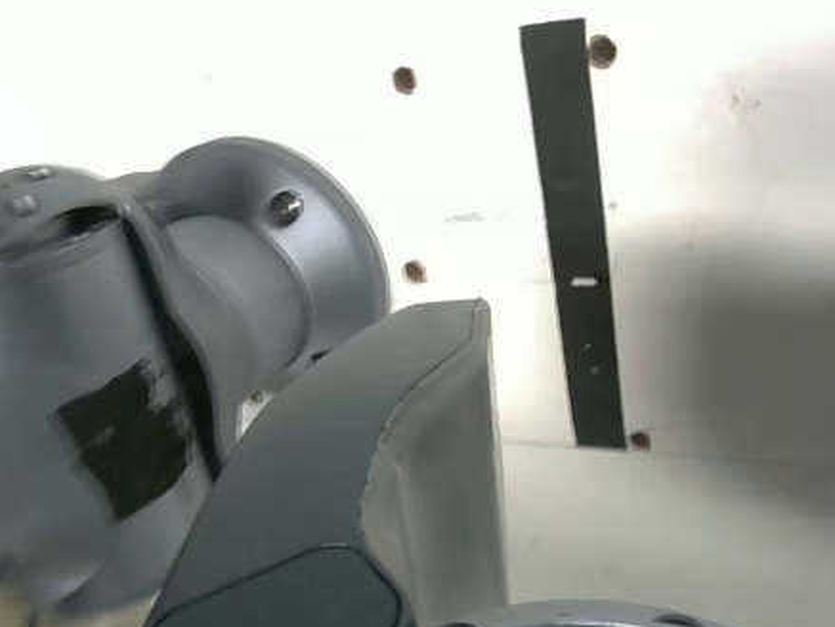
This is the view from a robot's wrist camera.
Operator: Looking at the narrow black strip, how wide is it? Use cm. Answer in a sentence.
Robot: Edge to edge, the narrow black strip spans 1.8 cm.
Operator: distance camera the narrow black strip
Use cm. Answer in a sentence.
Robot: The distance between the camera and the narrow black strip comes out to 24.4 cm.
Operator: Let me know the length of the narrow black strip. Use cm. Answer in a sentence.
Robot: Lengthwise, the narrow black strip comes in at around 14.7 cm.
